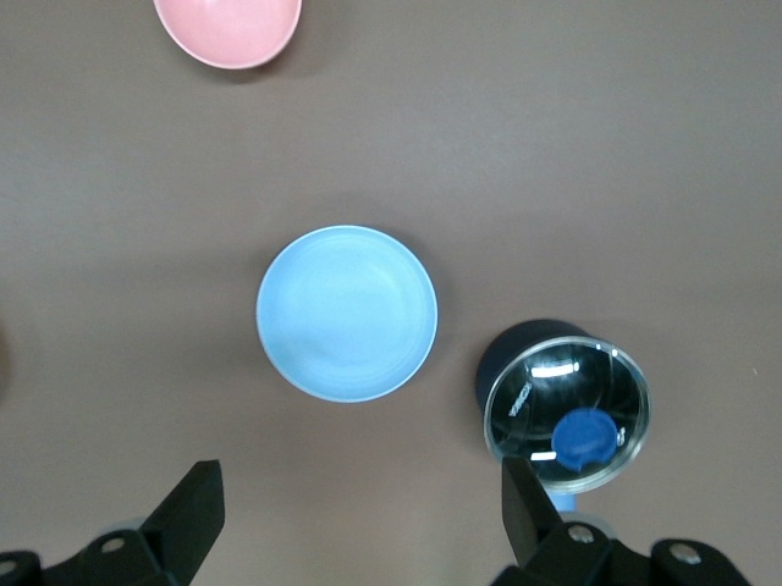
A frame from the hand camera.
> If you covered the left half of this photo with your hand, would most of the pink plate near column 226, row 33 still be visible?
No
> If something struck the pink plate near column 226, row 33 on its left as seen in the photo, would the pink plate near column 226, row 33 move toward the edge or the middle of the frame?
The middle
